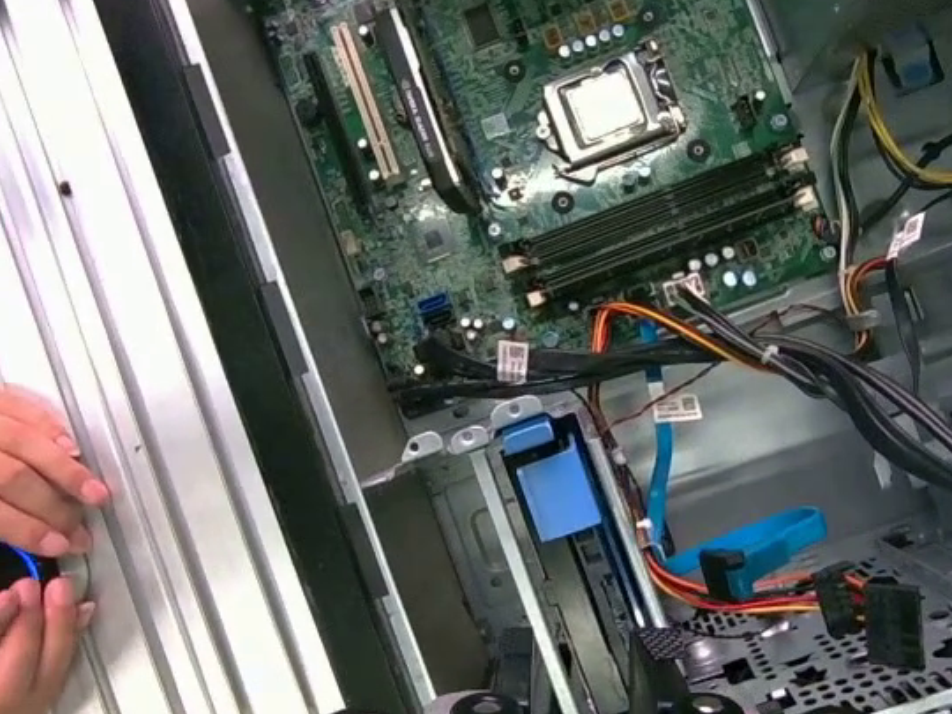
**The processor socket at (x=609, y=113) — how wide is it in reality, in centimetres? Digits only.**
7.1

